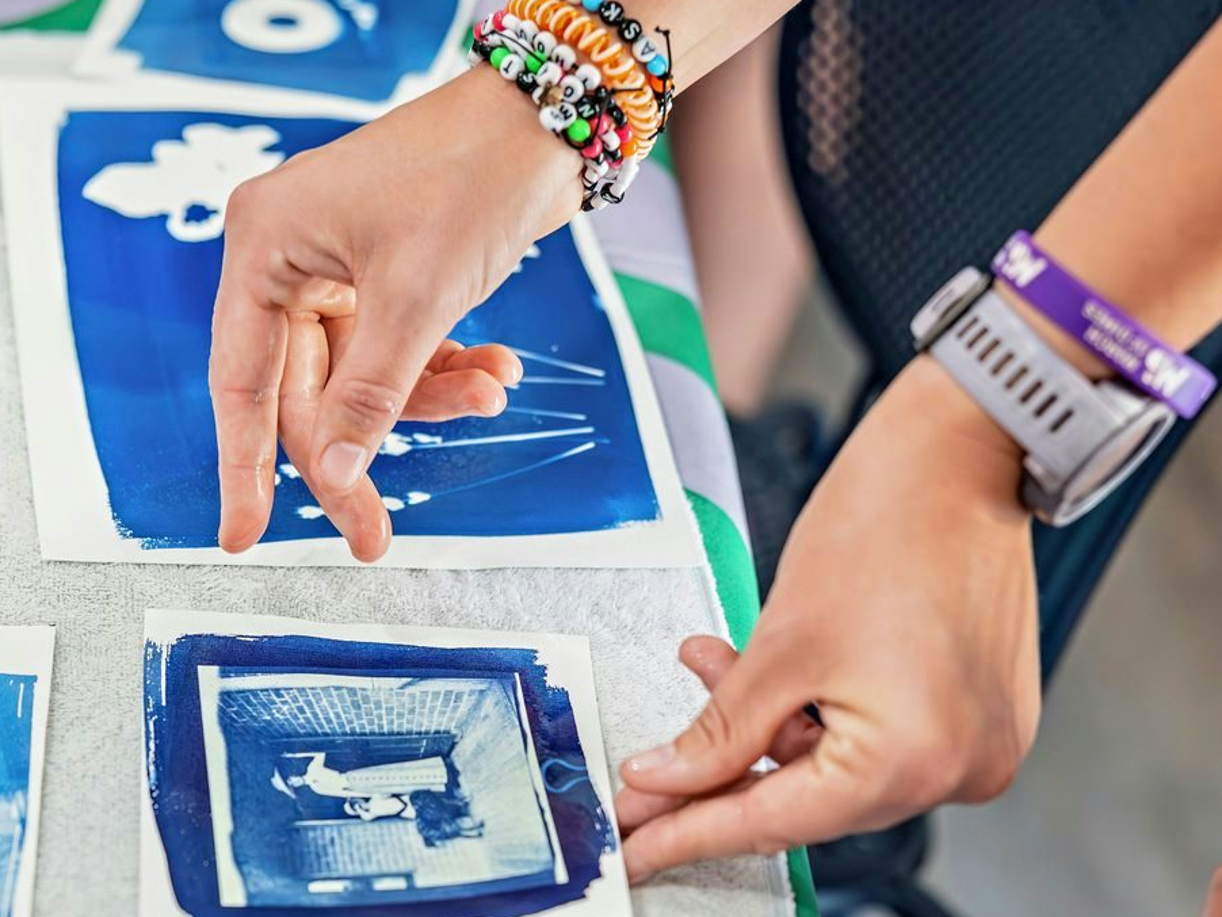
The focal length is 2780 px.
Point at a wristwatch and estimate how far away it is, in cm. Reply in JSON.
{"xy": [1039, 398], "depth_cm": 66.9}
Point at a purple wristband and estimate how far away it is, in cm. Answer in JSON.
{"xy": [1102, 327], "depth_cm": 67.0}
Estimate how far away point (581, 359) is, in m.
0.81
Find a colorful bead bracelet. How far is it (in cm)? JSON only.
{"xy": [564, 99], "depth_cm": 73.1}
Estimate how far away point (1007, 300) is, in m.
0.68
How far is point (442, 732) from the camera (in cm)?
69.0
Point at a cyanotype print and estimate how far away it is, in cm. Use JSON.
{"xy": [159, 346], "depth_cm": 78.6}
